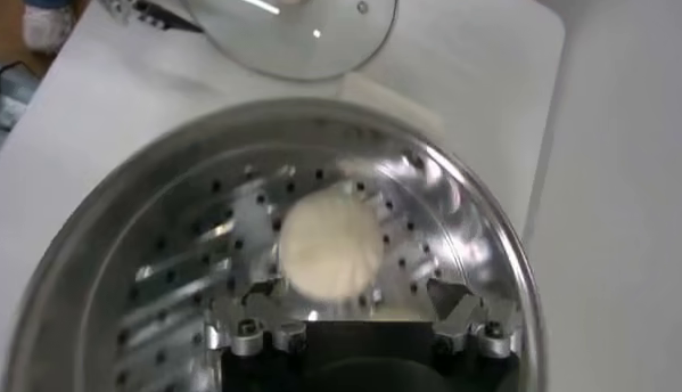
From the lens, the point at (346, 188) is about 0.297 m away.
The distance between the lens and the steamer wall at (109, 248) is 0.225 m.
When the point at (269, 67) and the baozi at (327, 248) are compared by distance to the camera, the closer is the baozi at (327, 248).
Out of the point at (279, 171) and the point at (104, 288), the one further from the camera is the point at (279, 171).
